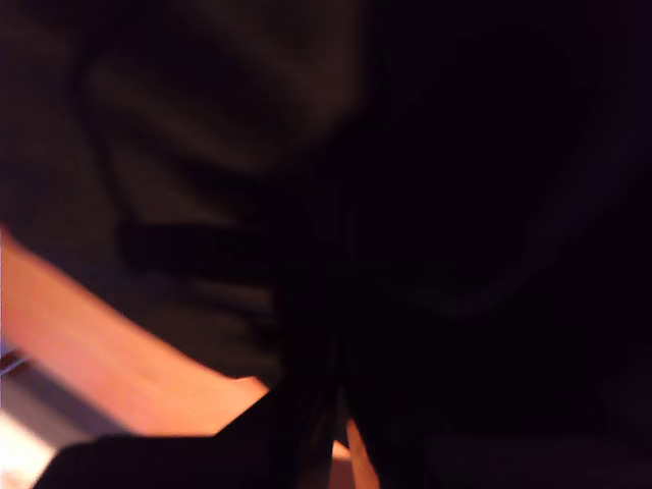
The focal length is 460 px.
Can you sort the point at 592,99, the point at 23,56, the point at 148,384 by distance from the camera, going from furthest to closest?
1. the point at 148,384
2. the point at 23,56
3. the point at 592,99

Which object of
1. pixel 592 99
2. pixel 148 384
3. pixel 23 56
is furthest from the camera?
pixel 148 384

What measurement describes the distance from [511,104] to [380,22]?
36 millimetres

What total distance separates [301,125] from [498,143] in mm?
53

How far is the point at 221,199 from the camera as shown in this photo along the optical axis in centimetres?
15.2

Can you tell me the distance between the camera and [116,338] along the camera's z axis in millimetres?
221

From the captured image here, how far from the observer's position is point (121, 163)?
0.162 m

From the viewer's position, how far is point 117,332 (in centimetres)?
21.8

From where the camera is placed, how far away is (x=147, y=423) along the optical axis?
249 millimetres

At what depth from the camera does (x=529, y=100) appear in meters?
0.106

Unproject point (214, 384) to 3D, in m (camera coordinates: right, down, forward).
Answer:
(-0.052, 0.062, 0.205)

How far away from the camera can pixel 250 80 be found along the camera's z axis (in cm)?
12.9

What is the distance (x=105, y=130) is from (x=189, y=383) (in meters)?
0.117

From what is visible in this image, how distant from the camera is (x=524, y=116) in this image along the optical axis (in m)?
0.108

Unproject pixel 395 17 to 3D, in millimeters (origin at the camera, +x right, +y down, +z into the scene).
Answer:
(15, -53, 109)

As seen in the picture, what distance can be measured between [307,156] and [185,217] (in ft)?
0.180

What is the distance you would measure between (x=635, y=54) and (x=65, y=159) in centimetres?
17.9

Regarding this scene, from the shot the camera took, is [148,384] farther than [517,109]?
Yes

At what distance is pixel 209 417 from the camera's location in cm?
22.0

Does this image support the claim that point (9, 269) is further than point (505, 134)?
Yes

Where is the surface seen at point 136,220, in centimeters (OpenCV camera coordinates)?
(-7.3, -0.9, 17.4)
